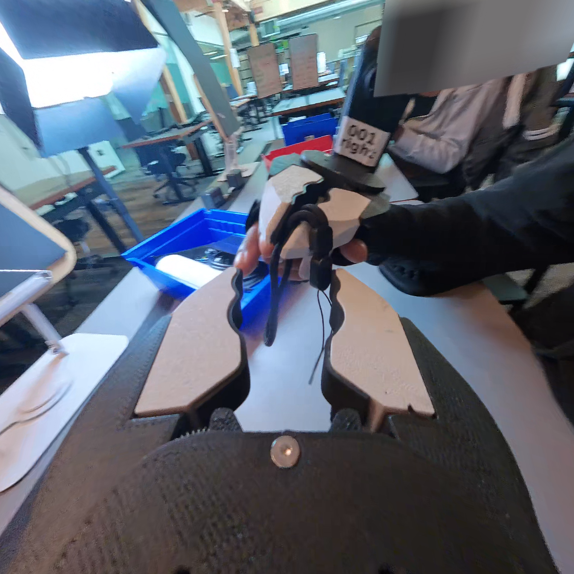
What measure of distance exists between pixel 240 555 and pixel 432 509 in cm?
3.3

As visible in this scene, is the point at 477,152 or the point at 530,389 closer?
the point at 530,389

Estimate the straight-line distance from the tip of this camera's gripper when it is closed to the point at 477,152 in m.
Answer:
1.079

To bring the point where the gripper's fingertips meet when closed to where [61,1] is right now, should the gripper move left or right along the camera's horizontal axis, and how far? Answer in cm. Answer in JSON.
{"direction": "left", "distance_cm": 27.2}

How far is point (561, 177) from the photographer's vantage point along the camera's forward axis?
0.269 meters

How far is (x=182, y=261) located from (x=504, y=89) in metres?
1.104

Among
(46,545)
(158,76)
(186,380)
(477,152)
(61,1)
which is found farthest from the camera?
(477,152)

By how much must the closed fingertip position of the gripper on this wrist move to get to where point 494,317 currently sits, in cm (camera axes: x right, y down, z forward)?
(29.2, 5.1, 19.4)

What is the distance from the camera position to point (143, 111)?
51.1 centimetres

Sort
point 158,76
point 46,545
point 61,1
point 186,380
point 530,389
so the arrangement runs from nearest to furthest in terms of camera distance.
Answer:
point 46,545, point 186,380, point 530,389, point 61,1, point 158,76

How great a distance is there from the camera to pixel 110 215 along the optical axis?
11.175 ft

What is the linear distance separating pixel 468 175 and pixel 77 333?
1284 mm

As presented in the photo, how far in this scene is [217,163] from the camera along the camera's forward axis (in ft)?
14.794

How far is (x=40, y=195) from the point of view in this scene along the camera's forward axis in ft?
4.901

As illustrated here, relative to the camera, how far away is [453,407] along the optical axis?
6.2 centimetres

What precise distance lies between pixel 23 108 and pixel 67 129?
0.541ft

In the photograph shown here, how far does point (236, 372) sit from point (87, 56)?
0.464m

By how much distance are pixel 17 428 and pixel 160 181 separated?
4.924 metres

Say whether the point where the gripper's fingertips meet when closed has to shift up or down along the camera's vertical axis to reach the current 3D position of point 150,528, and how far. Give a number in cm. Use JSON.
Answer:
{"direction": "down", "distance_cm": 4.9}

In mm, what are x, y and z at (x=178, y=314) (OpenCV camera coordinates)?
(-41, 11, 91)

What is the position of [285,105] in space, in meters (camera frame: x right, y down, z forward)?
(-0.012, -2.042, 2.707)

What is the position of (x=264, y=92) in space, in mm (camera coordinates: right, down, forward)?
(-189, -1651, 2044)

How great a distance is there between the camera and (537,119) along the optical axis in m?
0.735

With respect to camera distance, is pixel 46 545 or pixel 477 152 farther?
pixel 477 152

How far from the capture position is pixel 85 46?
0.303 meters

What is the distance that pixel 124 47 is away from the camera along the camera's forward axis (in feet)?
1.082

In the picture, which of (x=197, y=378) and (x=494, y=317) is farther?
(x=494, y=317)
